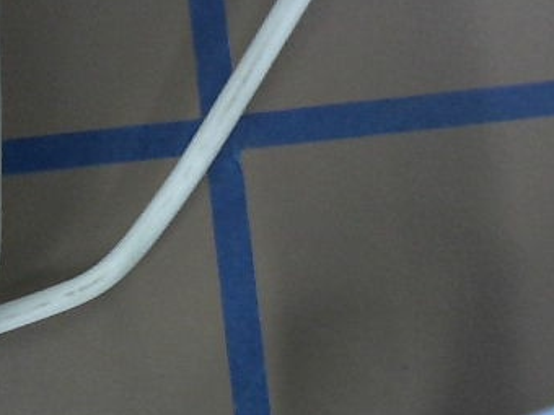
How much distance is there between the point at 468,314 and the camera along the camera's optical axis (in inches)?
8.28

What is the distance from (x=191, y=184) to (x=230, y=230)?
0.061ft

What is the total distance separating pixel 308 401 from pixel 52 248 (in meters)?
0.083

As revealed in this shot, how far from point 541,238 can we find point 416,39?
67 millimetres

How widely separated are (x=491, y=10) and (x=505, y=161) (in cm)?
4.4

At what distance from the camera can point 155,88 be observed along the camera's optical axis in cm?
21.7

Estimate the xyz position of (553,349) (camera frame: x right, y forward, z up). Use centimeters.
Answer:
(7.8, 21.0, -4.0)

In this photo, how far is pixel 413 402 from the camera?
8.15 inches

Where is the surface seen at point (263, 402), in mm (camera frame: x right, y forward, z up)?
(-4, 206, -54)

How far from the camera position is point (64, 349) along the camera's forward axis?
0.207 metres

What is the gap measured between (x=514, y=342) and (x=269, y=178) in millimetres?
83

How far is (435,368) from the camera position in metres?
0.208

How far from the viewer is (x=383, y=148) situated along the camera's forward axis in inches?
8.50

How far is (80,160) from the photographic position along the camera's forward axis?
8.43 inches

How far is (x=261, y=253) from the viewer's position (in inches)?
8.32

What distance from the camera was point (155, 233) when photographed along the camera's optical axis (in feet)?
0.664

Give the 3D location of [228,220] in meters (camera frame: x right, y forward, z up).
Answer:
(-0.013, 0.212, -0.004)

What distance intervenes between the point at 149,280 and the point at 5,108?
6.3 centimetres
